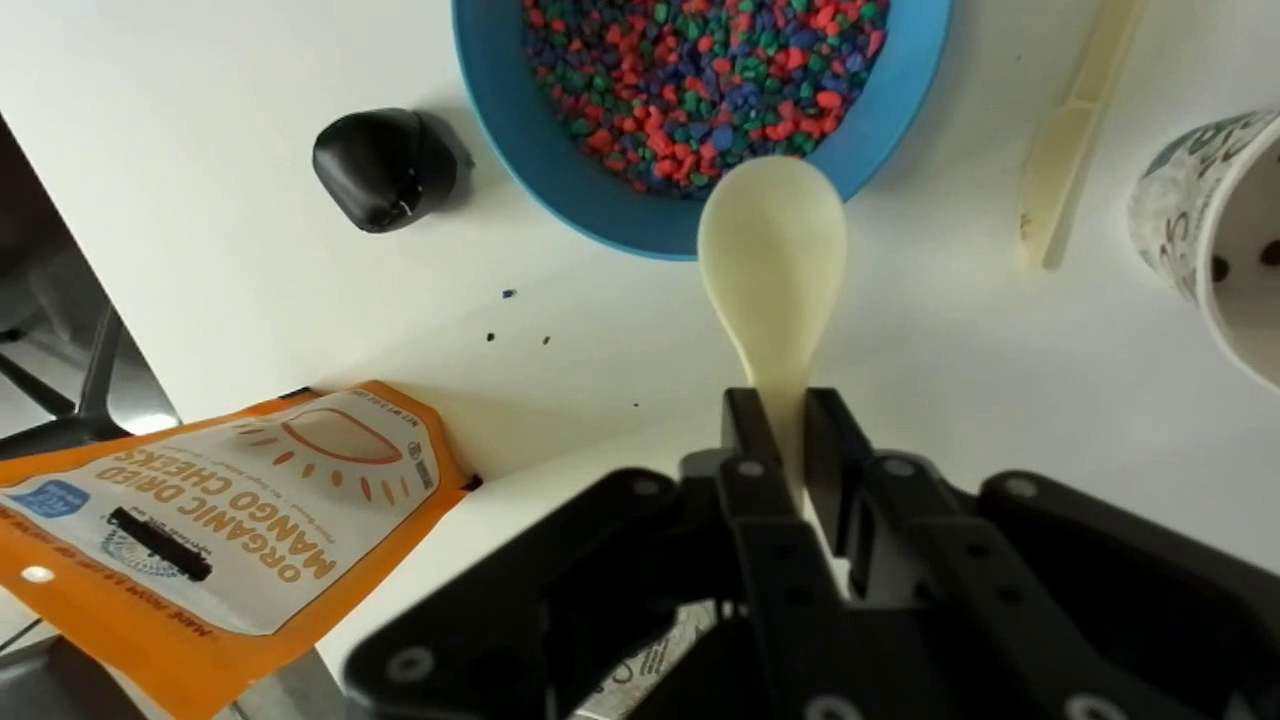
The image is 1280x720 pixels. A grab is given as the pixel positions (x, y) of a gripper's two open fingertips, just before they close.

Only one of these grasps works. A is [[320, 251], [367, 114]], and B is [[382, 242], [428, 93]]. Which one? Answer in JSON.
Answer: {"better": "B", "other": "finger_hits_object"}

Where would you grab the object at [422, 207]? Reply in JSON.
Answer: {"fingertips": [[386, 86], [414, 249]]}

